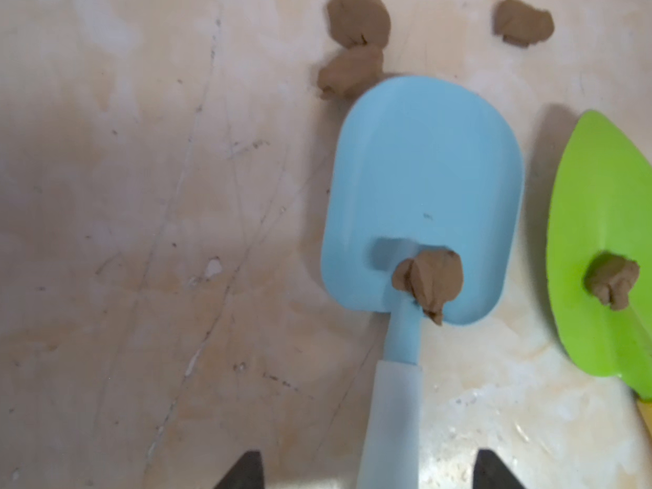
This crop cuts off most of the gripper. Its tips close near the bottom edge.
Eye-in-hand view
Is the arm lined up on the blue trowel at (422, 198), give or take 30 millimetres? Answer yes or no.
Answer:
No.
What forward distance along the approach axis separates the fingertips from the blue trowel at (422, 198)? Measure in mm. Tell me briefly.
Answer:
Approximately 73 millimetres.
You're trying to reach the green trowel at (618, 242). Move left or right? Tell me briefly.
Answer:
right
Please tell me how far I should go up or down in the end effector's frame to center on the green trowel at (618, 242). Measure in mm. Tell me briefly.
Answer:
A correction of 28 millimetres up.
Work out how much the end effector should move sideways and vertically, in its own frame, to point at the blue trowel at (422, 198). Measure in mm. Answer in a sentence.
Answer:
It's 22 millimetres right and 49 millimetres up in the gripper's frame.
